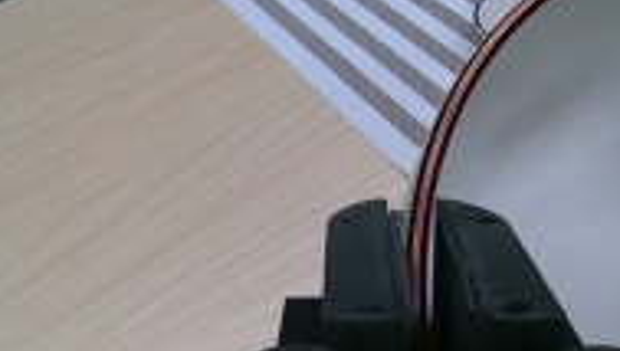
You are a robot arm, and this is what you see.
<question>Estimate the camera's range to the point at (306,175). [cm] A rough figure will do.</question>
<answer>Approx. 33cm.</answer>
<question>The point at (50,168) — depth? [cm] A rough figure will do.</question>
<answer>Approx. 37cm.</answer>
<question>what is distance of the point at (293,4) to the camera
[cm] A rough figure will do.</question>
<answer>Approx. 44cm.</answer>
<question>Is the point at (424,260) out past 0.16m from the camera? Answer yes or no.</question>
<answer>No.</answer>
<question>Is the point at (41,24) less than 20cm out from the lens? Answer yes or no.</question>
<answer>No.</answer>
